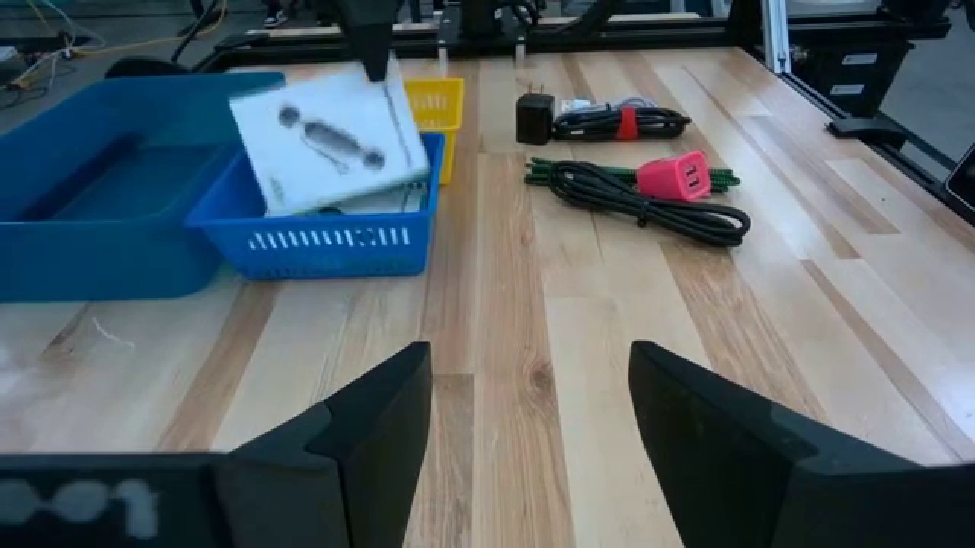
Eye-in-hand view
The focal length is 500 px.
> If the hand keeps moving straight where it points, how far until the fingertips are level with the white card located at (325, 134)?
245 mm along the approach axis.
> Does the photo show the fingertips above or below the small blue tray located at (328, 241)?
In the photo, the fingertips are below the small blue tray located at (328, 241).
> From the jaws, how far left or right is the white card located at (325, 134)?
122 mm to the left, approximately.
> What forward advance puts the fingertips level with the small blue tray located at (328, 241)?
About 205 mm.
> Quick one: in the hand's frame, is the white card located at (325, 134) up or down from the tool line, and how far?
The gripper's vertical error to the white card located at (325, 134), expressed in its own frame, is 34 mm up.
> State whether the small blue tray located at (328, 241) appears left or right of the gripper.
For the small blue tray located at (328, 241), it's left.
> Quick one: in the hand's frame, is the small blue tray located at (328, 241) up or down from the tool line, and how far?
The up/down move of the end effector in its own frame that lines it up with the small blue tray located at (328, 241) is 29 mm down.
